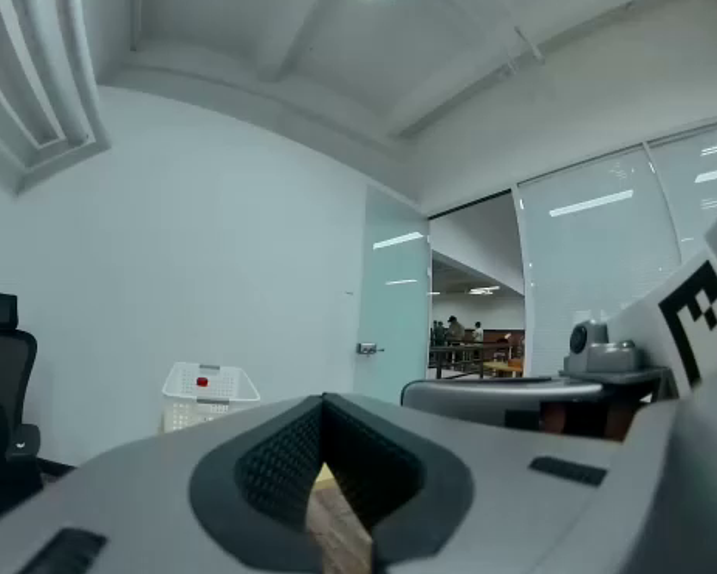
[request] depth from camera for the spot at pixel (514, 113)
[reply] 1.77 m.
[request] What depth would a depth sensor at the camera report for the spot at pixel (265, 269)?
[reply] 1.39 m.
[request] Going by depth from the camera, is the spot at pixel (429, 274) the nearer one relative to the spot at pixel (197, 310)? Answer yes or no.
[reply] No.
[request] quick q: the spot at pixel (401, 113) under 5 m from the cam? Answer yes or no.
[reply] Yes.
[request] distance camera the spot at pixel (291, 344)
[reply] 1.45 m.
